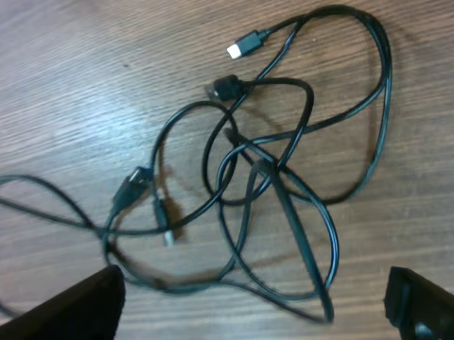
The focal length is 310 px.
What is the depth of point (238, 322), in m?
0.217
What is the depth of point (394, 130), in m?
0.180
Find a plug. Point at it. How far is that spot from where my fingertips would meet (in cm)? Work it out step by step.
Where the fingertips would meet: at (260, 281), depth ≈ 9.5 cm
Plug: at (250, 42), depth ≈ 19.2 cm
Ahead = object depth - fingertip depth = 19.2 - 9.5 = 9.7 cm
Right of the fingertips ≈ -0.6 cm
Down from the fingertips ≈ -11.5 cm
Total distance = sqrt(ahead^2 + right^2 + down^2) = sqrt(9.7^2 + (-0.6)^2 + (-11.5)^2) = 15.1 cm
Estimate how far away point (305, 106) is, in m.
0.191
